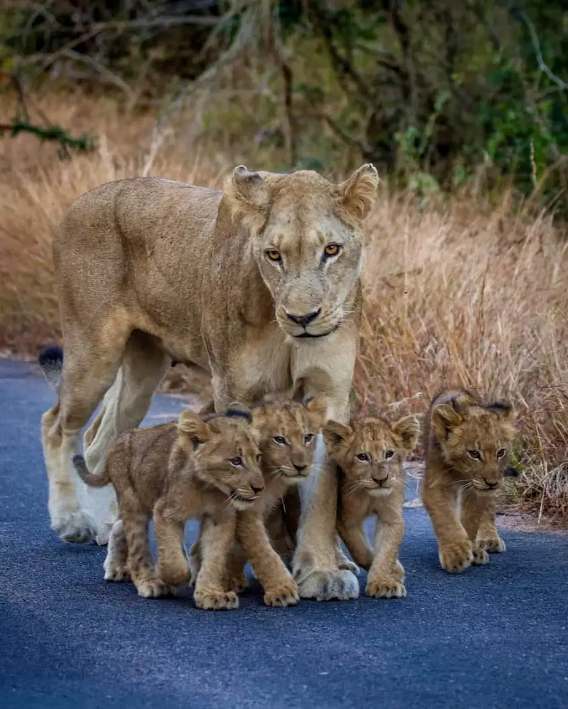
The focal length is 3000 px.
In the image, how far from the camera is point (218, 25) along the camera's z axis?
38031mm

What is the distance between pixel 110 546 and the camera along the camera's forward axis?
13.7 metres

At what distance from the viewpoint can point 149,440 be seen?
44.1 feet

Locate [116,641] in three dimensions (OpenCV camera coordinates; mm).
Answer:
(-626, 1075, 11234)

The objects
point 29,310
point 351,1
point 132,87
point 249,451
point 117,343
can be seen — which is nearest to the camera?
point 249,451

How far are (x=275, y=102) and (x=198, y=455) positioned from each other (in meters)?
27.5

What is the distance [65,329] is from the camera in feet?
54.3

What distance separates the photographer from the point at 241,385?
1378 cm

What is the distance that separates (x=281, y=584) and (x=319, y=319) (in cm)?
118

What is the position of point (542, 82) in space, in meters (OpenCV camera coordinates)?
(3.20, -3.37, 37.16)

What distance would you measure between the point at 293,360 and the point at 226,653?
297cm

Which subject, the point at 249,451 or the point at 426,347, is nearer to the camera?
the point at 249,451

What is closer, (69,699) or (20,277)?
(69,699)

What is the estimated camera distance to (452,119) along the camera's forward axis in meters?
38.7

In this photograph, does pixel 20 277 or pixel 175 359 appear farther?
pixel 20 277

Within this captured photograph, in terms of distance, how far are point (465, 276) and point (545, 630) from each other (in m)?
9.28

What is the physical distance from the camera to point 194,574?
13.4 metres

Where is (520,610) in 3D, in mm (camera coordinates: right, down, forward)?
(972, 1053, 12359)

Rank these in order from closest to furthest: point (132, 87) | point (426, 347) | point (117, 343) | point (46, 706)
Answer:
1. point (46, 706)
2. point (117, 343)
3. point (426, 347)
4. point (132, 87)

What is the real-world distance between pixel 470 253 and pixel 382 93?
18.6m

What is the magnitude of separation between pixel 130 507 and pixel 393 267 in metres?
9.44

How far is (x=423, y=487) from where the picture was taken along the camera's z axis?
14.2 m

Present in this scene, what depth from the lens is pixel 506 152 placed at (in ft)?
113
